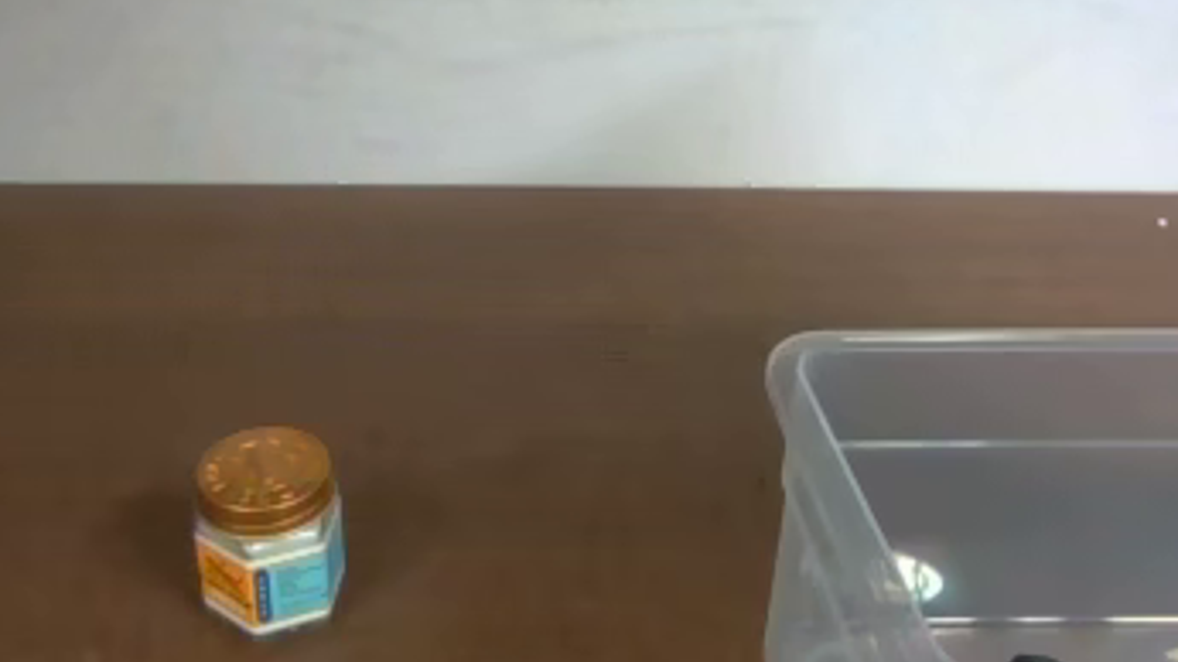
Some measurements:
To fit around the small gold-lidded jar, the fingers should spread 4 centimetres.
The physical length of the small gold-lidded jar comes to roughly 6 centimetres.
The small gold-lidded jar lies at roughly 32 centimetres from the camera.
